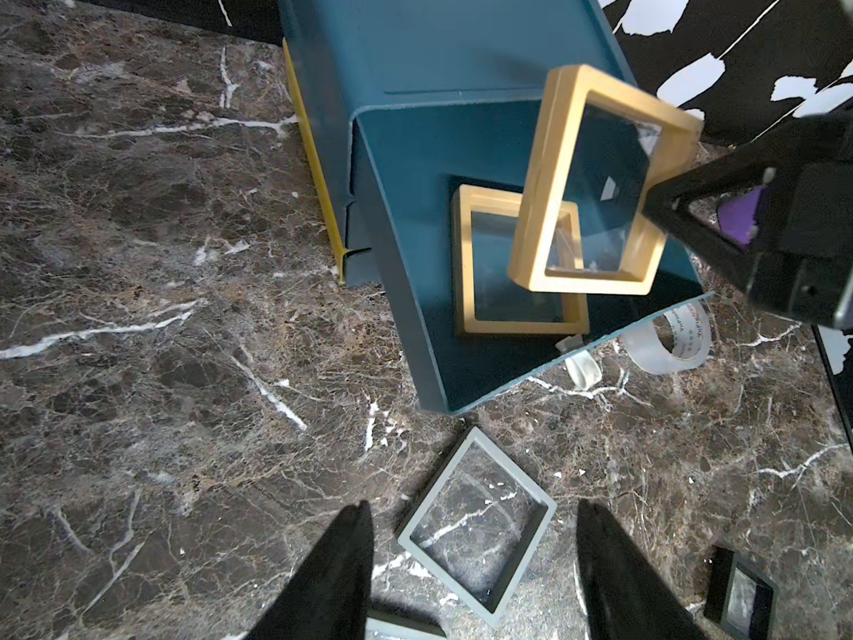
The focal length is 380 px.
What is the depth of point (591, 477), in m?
0.405
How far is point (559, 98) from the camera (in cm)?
15.8
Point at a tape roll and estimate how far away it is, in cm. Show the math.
Position in the image: (660, 361)
Edges: (632, 359), (709, 327)
Span in pixels = sqrt((709 - 632)**2 + (359 - 327)**2) = 83 px
Actual span ~ 10.3 cm
Distance = focal length * actual span / span in pixels = 380 * 10.3 / 83 = 47.2 cm
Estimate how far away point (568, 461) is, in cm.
40.1
